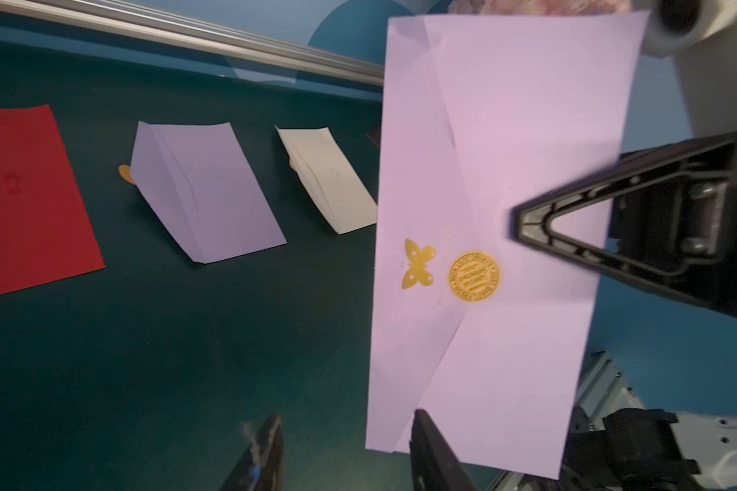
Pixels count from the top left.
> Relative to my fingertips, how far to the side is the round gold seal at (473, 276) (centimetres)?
Compared with the fingertips, the round gold seal at (473, 276) sits off to the side by 6.2 centimetres right.
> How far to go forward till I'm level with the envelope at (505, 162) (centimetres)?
Along where the gripper points, the separation between its tips and the envelope at (505, 162) is 7.8 centimetres.
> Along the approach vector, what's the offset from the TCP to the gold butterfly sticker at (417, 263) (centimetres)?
Along the tool axis, the gold butterfly sticker at (417, 263) sits beyond the tool tip by 6.8 centimetres.
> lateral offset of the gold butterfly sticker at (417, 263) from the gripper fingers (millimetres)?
Seen from the wrist camera, the gold butterfly sticker at (417, 263) is offset from the fingertips by 35 millimetres right.
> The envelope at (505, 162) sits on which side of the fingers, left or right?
In this image, the envelope at (505, 162) sits on the gripper's right.
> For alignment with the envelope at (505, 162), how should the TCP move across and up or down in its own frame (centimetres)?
Aligning the claw with the envelope at (505, 162) in the gripper's frame takes 7.3 centimetres right and 5.7 centimetres up.
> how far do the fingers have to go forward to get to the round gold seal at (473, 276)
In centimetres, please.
The forward offset of the round gold seal at (473, 276) from the gripper's fingertips along the tool axis is 6.4 centimetres.
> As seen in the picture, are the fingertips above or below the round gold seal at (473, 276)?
In the picture, the fingertips are below the round gold seal at (473, 276).
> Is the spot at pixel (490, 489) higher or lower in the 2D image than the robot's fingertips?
In the 2D image, the spot at pixel (490, 489) appears lower than the robot's fingertips.
